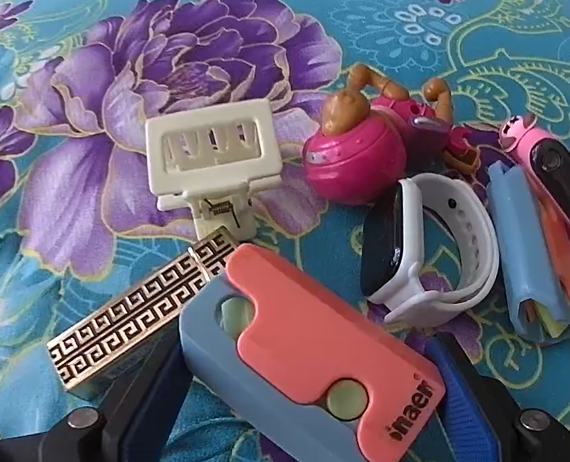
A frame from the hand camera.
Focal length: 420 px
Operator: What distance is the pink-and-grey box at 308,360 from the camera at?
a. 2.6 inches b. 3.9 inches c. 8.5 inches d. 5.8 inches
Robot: b. 3.9 inches
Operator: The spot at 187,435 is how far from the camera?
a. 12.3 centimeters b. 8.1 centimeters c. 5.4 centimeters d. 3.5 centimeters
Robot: a. 12.3 centimeters
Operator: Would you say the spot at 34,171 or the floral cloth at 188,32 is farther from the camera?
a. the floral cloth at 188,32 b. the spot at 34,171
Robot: a. the floral cloth at 188,32
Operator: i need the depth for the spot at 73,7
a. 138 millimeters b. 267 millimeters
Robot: b. 267 millimeters
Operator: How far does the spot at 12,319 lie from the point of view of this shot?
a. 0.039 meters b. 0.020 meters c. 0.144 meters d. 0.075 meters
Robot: c. 0.144 meters
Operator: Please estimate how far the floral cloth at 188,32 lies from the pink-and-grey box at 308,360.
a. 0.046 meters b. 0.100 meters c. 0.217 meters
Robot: c. 0.217 meters
